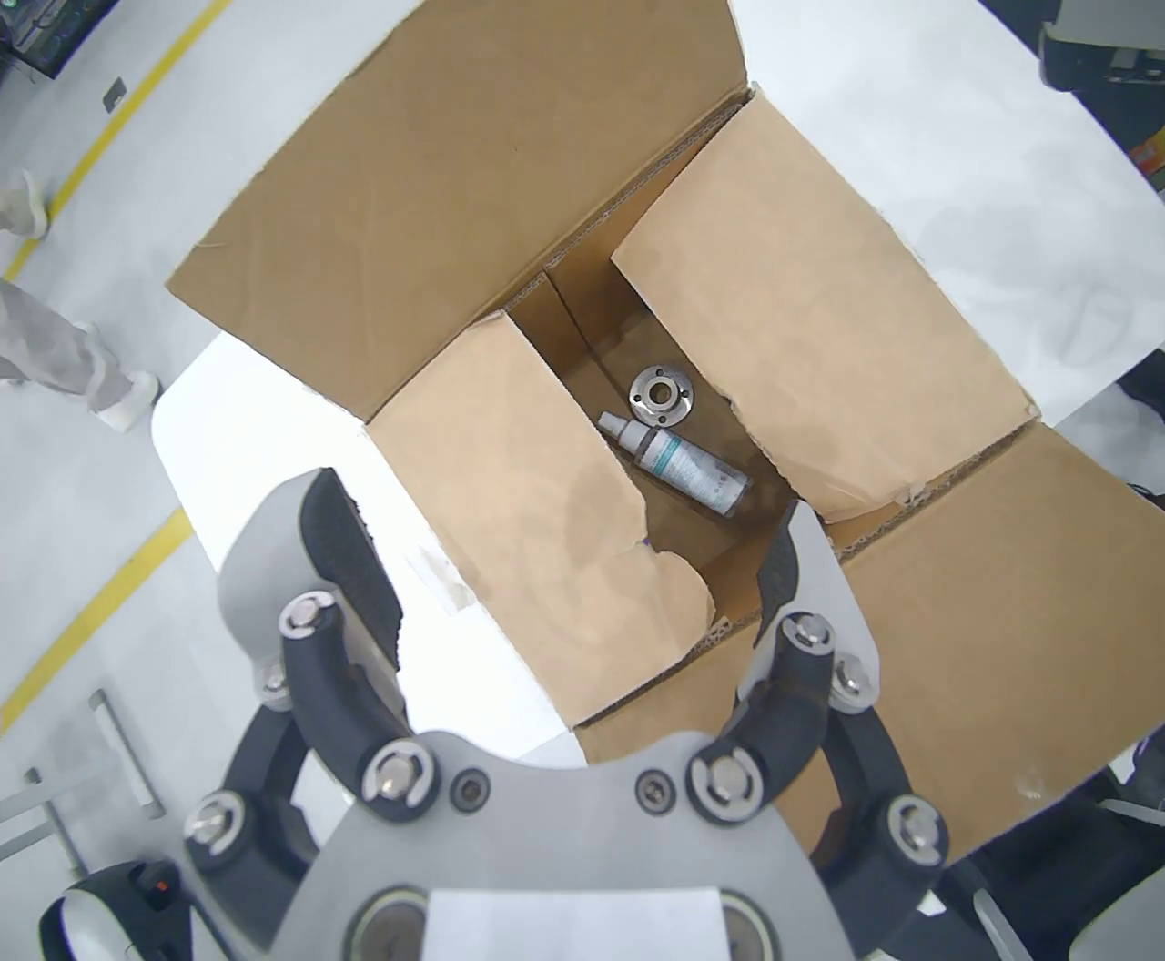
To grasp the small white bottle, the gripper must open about four centimetres.
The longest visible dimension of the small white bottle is fourteen centimetres.
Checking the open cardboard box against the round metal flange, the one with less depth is the open cardboard box.
